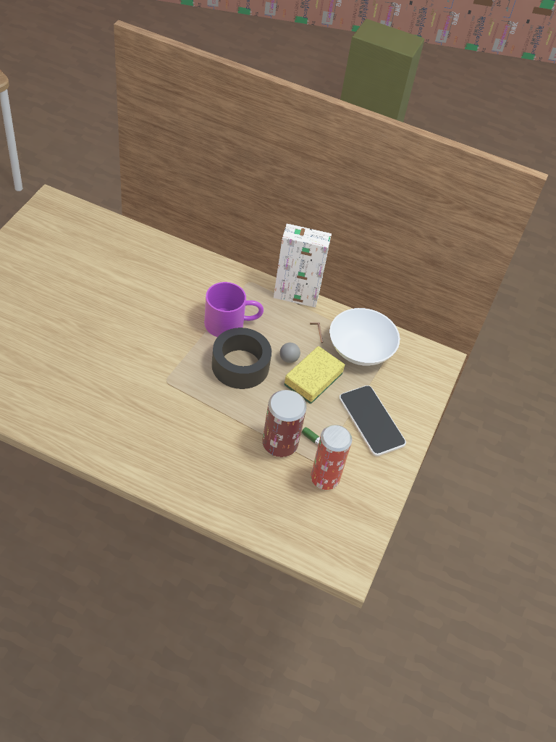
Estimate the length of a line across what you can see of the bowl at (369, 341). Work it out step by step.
True size: about 13.0 cm
Opposite edges: (341, 313), (387, 359)
Apparent size = sqrt((387 - 341)^2 + (359 - 313)^2) = 65 px
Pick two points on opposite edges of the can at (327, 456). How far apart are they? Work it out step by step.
True size: about 5.1 cm
Opposite edges: (315, 453), (345, 461)
Apparent size = sqrt((345 - 315)^2 + (461 - 453)^2) = 31 px
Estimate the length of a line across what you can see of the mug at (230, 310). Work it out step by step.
True size: about 9.3 cm
Opposite edges: (221, 283), (237, 327)
Apparent size = sqrt((237 - 221)^2 + (327 - 283)^2) = 47 px
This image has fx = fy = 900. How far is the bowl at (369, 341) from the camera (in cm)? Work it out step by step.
Depth = focal length * true size / apparent size = 900 * 13.0 / 65 = 180.0 cm
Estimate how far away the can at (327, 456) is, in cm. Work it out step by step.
Depth = focal length * true size / apparent size = 900 * 5.1 / 31 = 148.1 cm
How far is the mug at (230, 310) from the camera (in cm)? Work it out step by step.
Depth = focal length * true size / apparent size = 900 * 9.3 / 47 = 178.1 cm
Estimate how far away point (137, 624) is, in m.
2.367
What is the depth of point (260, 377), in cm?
169.2
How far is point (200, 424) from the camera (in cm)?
163.8
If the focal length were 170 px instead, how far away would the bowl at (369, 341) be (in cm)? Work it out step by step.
Depth = focal length * true size / apparent size = 170 * 13.0 / 65 = 34.0 cm
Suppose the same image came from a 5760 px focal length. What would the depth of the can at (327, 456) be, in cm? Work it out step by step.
Depth = focal length * true size / apparent size = 5760 * 5.1 / 31 = 947.6 cm
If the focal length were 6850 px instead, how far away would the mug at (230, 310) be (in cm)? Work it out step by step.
Depth = focal length * true size / apparent size = 6850 * 9.3 / 47 = 1355.4 cm
